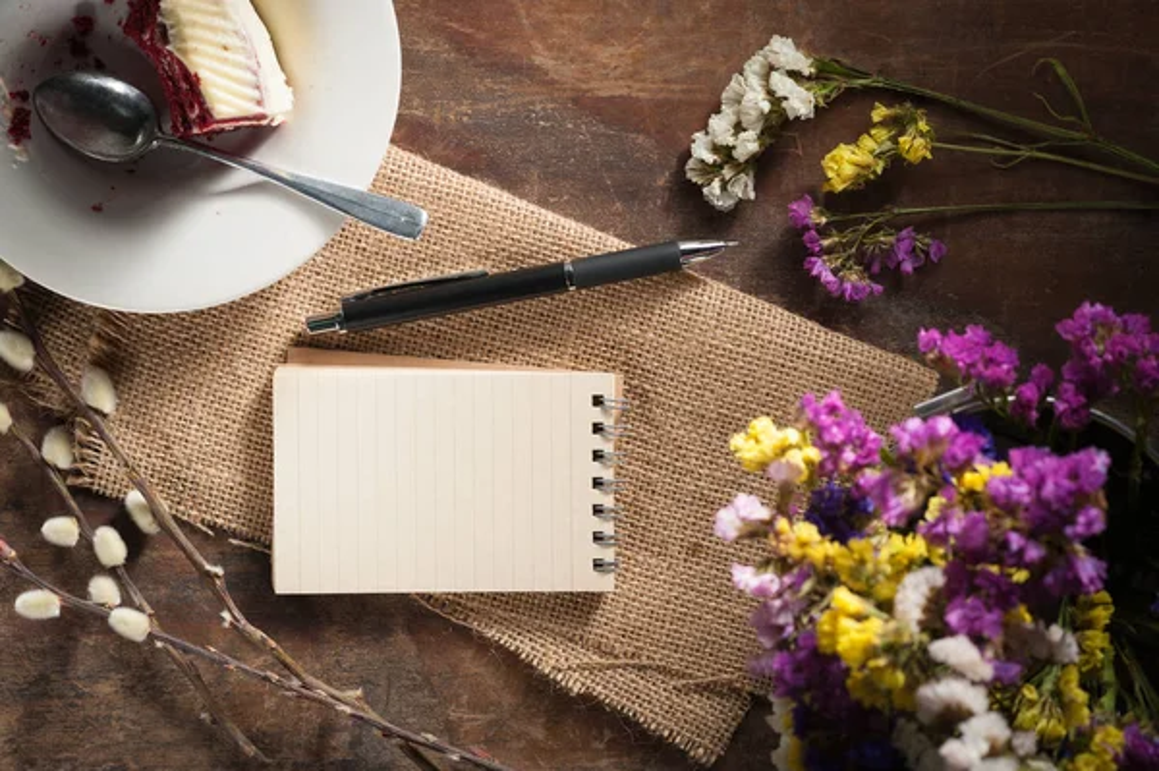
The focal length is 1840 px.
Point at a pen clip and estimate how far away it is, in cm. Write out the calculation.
Position in the image: (414, 285)
Opposite edges: (342, 298), (485, 271)
Span in the image = √((485 - 342)² + (298 - 271)²) = 146 px
Actual span ≈ 4.9 cm
Distance from the camera = focal length · actual span / span in the image = 1840 · 4.9 / 146 = 61.8 cm
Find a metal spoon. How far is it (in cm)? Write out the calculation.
Position in the image: (138, 134)
Opposite edges: (33, 95), (424, 227)
Span in the image = √((424 - 33)² + (227 - 95)²) = 413 px
Actual span ≈ 12.9 cm
Distance from the camera = focal length · actual span / span in the image = 1840 · 12.9 / 413 = 57.5 cm
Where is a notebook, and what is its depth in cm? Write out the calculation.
Position in the image: (443, 476)
Opposite edges: (277, 472), (621, 484)
Span in the image = √((621 - 277)² + (484 - 472)²) = 344 px
Actual span ≈ 11.5 cm
Distance from the camera = focal length · actual span / span in the image = 1840 · 11.5 / 344 = 61.5 cm
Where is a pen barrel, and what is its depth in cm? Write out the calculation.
Position in the image: (452, 298)
Opposite edges: (342, 317), (566, 277)
Span in the image = √((566 - 342)² + (317 - 277)²) = 228 px
Actual span ≈ 7.5 cm
Distance from the camera = focal length · actual span / span in the image = 1840 · 7.5 / 228 = 60.5 cm
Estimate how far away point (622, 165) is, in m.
0.628
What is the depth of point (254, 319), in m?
0.621
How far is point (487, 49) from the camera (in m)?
0.624
